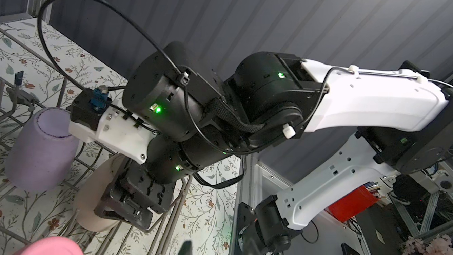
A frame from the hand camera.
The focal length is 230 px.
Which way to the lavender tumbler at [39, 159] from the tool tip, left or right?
It's left for the lavender tumbler at [39, 159].

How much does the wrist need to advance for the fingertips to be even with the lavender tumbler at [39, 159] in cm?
18.1 centimetres along the approach axis.

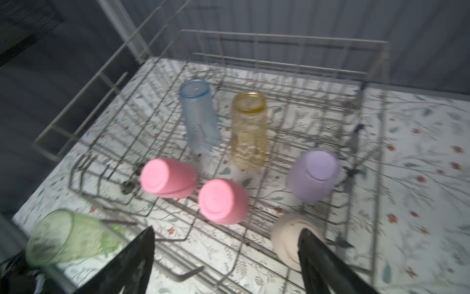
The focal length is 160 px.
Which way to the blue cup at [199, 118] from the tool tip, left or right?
It's left for the blue cup at [199, 118].

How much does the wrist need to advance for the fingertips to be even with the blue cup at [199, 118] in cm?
27.5 centimetres along the approach axis.

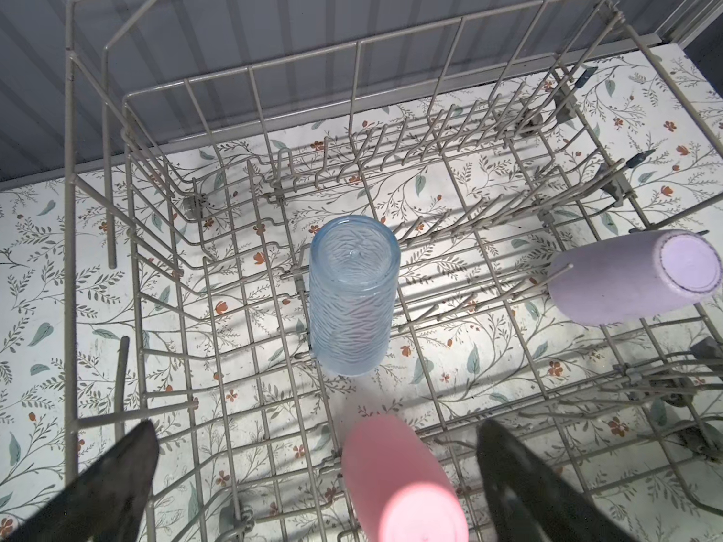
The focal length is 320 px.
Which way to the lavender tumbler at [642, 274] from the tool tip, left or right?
It's right for the lavender tumbler at [642, 274].

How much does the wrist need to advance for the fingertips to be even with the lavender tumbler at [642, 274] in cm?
16.0 centimetres along the approach axis.

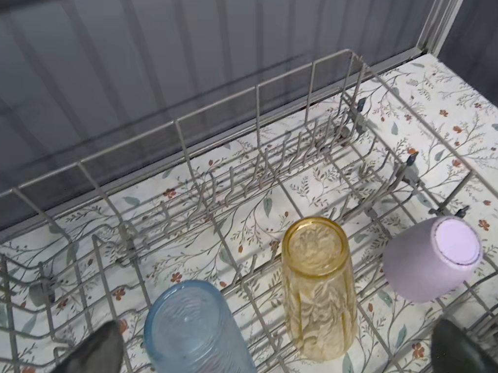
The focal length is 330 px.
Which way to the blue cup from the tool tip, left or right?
It's left for the blue cup.

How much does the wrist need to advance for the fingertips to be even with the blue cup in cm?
9.5 centimetres along the approach axis.

